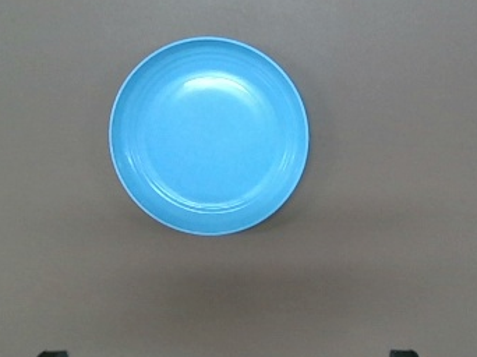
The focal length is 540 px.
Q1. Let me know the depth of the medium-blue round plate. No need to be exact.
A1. 55 centimeters

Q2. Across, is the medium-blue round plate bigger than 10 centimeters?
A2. yes

